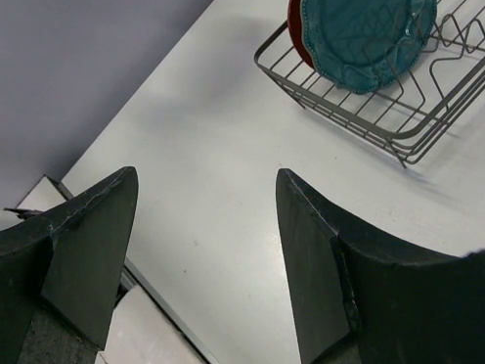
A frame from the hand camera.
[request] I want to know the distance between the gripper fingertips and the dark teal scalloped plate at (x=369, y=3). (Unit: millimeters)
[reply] 415 millimeters
